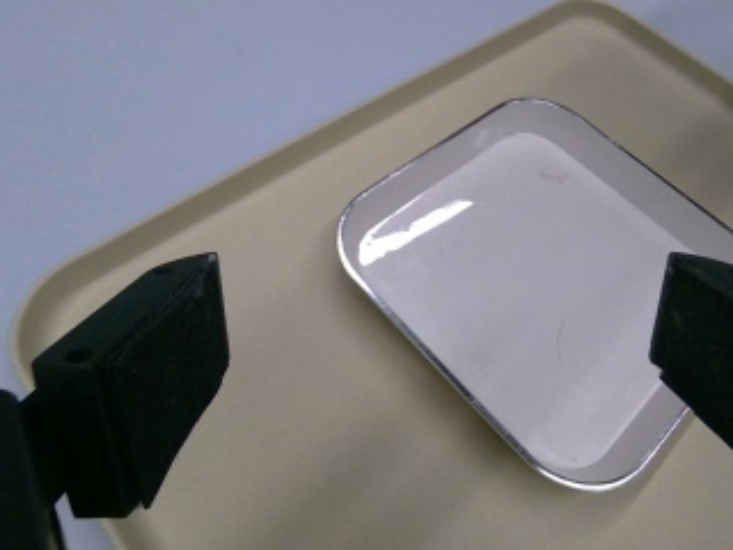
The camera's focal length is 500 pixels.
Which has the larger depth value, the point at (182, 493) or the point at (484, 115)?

The point at (484, 115) lies farther out.

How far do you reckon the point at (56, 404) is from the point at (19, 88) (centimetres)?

About 26 cm.

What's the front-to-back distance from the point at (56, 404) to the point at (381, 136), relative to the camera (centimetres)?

It's 19 cm deeper.

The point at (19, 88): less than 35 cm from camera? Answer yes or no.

Yes

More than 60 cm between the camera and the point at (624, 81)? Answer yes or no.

No

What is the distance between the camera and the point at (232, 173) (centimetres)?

About 23 cm from the camera.

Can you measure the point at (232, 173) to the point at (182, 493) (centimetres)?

I'd say 13 cm.

